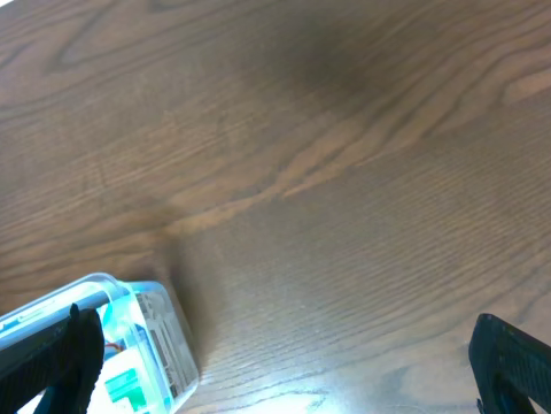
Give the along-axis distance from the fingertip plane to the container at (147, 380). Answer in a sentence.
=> The container at (147, 380) lies ahead of the gripper tips, along the gripper axis, by 136 mm.
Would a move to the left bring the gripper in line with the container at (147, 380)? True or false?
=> True.
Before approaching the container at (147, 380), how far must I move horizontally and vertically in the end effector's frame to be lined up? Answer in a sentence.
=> Aligning the claw with the container at (147, 380) in the tool frame takes 110 mm to the left and 175 mm down.
